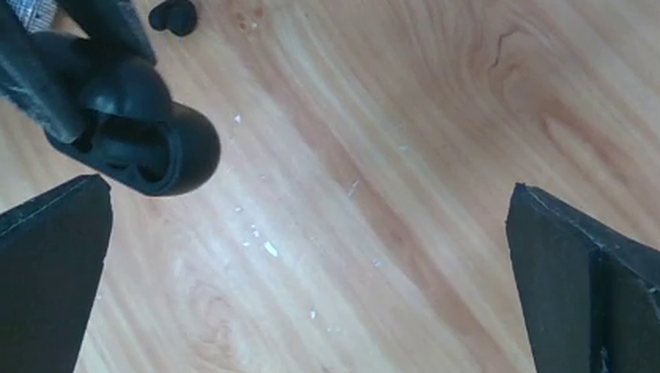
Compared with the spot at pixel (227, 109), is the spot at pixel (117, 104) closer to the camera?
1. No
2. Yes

2

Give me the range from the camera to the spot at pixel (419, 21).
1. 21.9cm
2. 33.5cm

2

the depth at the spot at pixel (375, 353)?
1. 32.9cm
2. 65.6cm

1

